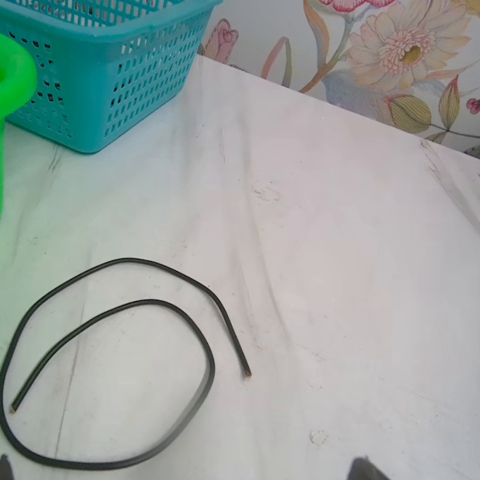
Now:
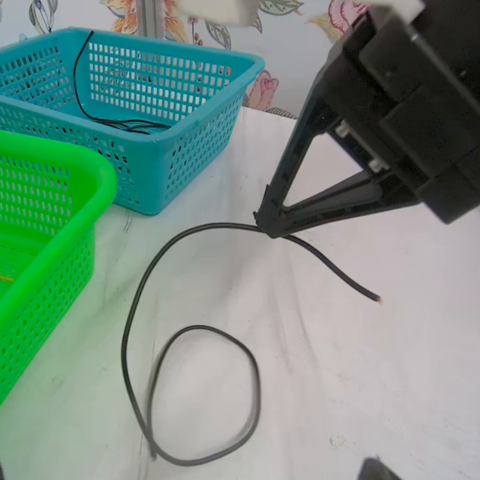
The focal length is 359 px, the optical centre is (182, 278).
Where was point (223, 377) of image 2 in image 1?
[175, 355]
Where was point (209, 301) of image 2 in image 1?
[158, 259]
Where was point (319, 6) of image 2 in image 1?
out of view
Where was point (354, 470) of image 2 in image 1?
[341, 474]
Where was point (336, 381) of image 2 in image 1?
[313, 362]
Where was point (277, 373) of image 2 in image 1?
[243, 352]
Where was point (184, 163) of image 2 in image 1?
[132, 92]
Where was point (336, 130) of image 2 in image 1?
moved
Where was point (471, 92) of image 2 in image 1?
moved
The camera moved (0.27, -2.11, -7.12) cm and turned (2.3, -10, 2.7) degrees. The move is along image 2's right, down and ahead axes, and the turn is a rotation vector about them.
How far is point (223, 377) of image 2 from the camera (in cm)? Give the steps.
Match in image 1: (175, 355)
Lens distortion: small, but non-square pixels can throw off triangulation
Depth by eye ≈ 27.3 cm
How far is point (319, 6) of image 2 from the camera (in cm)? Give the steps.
Match in image 1: out of view, so can't triangulate
Depth by eye ≈ 55.0 cm
